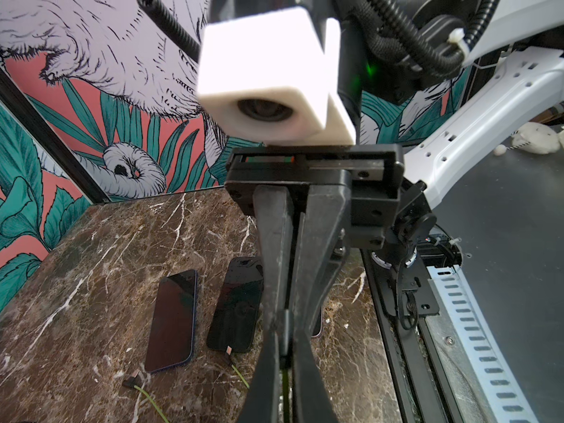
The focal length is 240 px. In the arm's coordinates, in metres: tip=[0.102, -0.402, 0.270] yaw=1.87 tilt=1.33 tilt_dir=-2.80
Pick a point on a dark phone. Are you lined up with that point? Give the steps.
Dark phone: pixel (172, 331)
Going straight down, the gripper lands: below the image
Gap right in the image ≈ -0.230 m
Gap up in the image ≈ 0.126 m
Image right, in the arm's axes = (cos(yaw), sin(yaw)) = (cos(1.87), sin(1.87)) = (-0.295, 0.956)
Image up, in the arm's axes = (-sin(yaw), cos(yaw)) = (-0.956, -0.295)
Move = gap right × image right + gap up × image up = -0.230 × (-0.295, 0.956) + 0.126 × (-0.956, -0.295) = (-0.053, -0.257) m
Target = tip + move = (0.102, -0.402) + (-0.053, -0.257) = (0.049, -0.659) m
Length of the move = √((-0.053)² + (-0.257)²) = 0.262 m
Lined up (within 0.02 m)? 0.262 ≥ 0.02, so no
